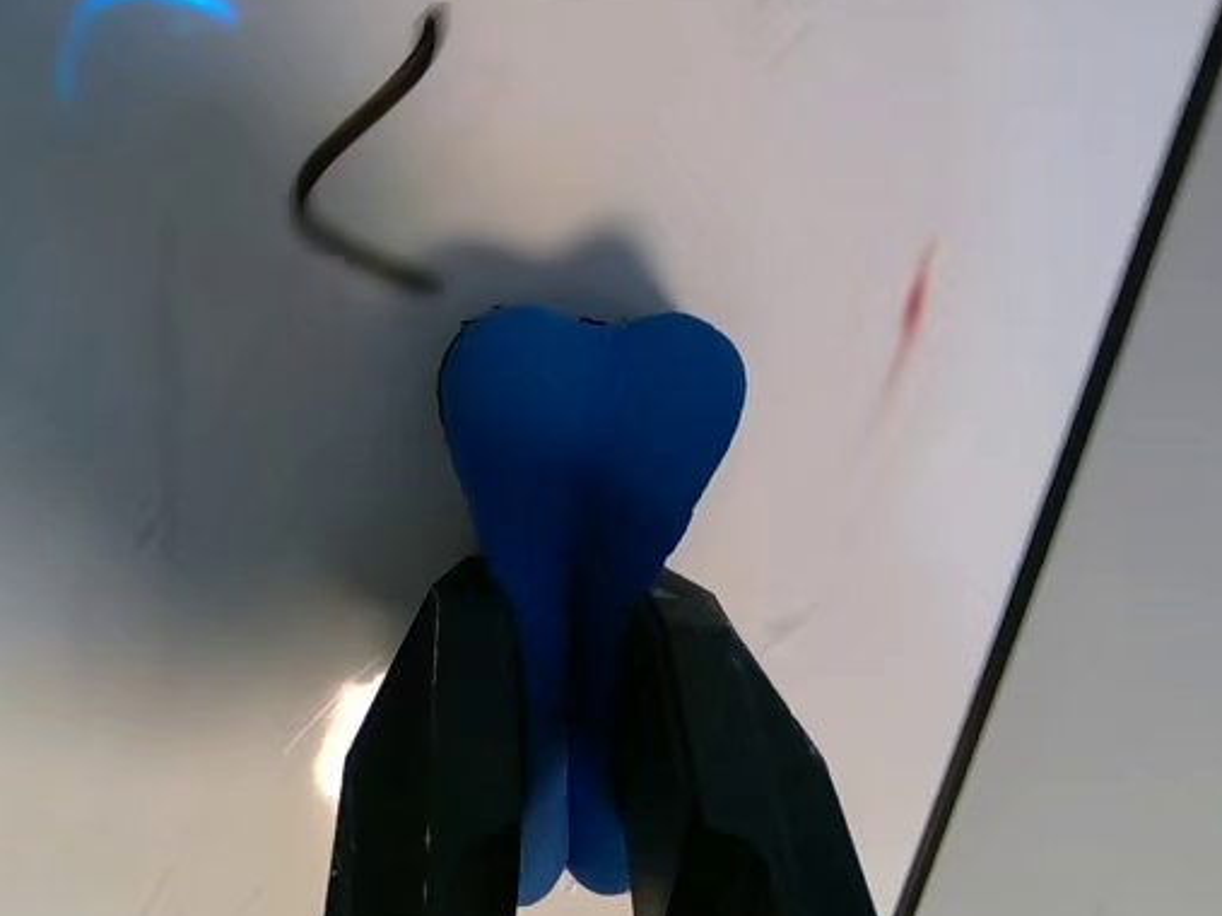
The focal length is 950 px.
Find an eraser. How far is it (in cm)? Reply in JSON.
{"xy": [591, 464], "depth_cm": 10.9}
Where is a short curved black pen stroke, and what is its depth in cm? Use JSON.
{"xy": [309, 181], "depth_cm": 11.0}
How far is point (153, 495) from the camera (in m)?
0.116
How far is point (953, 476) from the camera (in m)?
0.151
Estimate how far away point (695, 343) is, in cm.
10.9
